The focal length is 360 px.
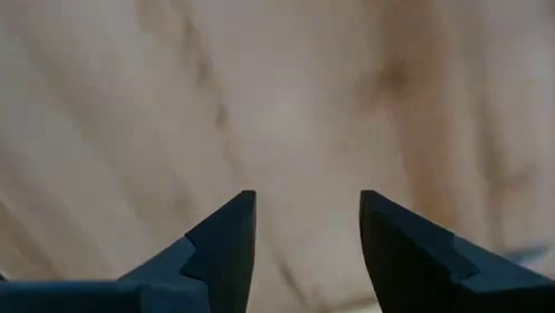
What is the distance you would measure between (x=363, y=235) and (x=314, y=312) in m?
0.22

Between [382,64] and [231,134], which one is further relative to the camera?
[231,134]

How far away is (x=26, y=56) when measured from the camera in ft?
0.61

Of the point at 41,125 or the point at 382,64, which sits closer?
the point at 382,64

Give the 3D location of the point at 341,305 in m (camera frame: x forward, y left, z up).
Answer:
(0.291, -0.050, -0.118)

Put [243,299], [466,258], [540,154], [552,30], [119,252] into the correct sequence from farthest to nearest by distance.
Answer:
1. [119,252]
2. [540,154]
3. [552,30]
4. [243,299]
5. [466,258]

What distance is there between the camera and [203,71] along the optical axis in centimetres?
19.0

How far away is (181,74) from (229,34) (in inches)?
1.35

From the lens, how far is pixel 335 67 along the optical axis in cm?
18.6

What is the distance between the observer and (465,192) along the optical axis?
0.23m

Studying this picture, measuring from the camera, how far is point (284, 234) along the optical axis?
0.827 feet

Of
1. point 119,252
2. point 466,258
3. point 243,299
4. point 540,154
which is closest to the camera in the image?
point 466,258

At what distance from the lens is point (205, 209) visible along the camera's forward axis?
242 mm

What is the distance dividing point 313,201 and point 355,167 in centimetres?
3.6

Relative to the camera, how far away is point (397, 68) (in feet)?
0.61

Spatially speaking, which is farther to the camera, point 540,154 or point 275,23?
point 540,154

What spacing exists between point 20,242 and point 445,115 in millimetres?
302

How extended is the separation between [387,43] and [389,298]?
132 mm

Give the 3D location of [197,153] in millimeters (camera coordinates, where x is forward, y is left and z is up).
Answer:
(218, 49, 2)

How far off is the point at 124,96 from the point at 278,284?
0.578ft

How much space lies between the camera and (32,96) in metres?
0.20

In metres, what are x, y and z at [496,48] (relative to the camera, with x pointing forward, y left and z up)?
(0.178, -0.109, 0.054)

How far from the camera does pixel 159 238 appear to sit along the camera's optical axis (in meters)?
0.26
